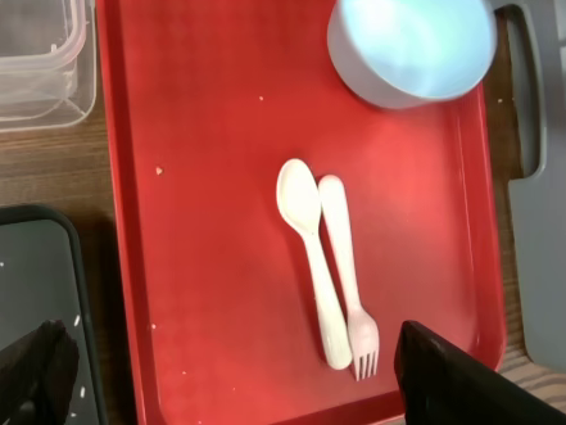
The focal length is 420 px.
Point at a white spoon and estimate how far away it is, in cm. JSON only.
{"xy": [297, 191], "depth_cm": 29.7}
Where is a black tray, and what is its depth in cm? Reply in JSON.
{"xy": [18, 240], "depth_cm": 25.5}
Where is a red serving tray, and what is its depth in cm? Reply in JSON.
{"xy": [229, 99], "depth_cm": 29.5}
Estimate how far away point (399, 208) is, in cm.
33.3
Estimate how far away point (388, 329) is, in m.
0.328
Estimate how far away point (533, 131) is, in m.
0.359
